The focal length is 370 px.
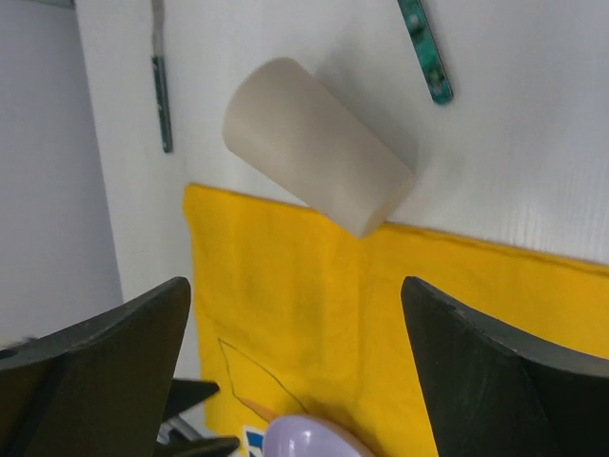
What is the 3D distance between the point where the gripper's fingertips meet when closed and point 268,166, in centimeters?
12.7

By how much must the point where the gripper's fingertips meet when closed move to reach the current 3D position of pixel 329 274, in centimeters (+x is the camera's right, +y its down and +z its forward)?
(2.7, 2.0, 20.0)

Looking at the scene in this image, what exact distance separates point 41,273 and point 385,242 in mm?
648

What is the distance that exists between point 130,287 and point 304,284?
1.405ft

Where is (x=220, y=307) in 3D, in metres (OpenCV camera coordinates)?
(-0.109, 0.097, 0.482)

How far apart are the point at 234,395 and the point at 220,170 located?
307mm

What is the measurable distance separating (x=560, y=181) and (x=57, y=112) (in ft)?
2.39

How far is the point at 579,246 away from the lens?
0.22 metres

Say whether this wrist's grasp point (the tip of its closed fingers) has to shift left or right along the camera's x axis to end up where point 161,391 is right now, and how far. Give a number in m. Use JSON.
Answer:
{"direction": "left", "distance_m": 0.042}

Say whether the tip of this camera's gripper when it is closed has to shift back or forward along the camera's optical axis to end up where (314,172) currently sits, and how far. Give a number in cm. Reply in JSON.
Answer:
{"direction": "forward", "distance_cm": 9.5}

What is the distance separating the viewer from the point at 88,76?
59.1 cm

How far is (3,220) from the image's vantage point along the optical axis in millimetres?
603

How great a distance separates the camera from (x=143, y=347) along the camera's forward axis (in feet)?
0.34

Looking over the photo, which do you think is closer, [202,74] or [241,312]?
[202,74]

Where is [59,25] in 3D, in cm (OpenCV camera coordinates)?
(-40.7, -34.3, 61.2)

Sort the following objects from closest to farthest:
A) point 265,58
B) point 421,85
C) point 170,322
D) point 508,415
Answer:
point 508,415, point 170,322, point 421,85, point 265,58

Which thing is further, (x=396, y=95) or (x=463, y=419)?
(x=396, y=95)

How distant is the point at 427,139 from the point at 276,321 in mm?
253

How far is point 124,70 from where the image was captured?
0.52m

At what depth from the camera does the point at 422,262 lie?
28.5 centimetres

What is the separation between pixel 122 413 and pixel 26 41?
0.72 metres

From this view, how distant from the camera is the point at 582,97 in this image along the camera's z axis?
0.20 m

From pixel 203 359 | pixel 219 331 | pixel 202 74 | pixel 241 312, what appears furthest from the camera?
pixel 203 359

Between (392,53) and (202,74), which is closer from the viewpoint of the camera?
(392,53)

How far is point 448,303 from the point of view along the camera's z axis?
0.11 meters

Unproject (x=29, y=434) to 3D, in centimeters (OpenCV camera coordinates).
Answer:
(-4.7, 3.4, 6.3)

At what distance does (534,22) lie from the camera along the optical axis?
0.21 m
